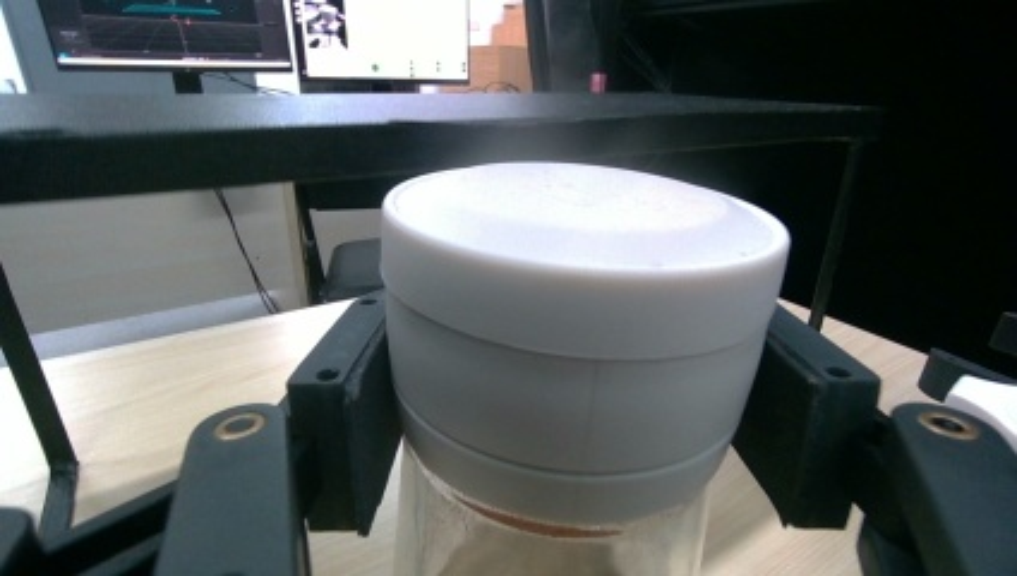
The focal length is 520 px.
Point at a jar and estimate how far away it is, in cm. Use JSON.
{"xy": [584, 349], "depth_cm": 5.9}
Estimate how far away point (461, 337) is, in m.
0.063
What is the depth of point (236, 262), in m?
1.467
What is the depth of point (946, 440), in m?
0.062
